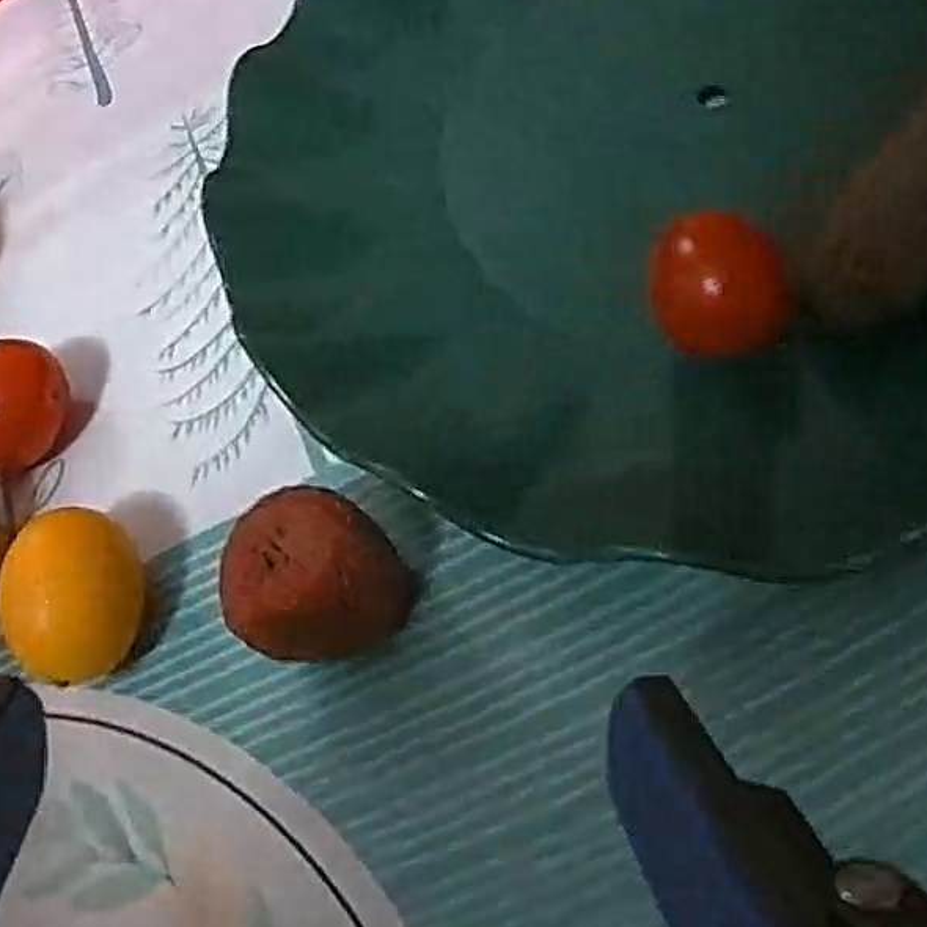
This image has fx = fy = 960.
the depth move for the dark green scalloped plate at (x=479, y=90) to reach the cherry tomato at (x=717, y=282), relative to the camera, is closer
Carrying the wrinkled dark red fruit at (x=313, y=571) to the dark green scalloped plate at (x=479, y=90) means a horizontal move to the right in the frame.
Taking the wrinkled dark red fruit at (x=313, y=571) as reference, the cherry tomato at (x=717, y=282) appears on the right side in the photo.
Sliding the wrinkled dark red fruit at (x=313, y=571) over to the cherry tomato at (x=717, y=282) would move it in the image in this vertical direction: up.
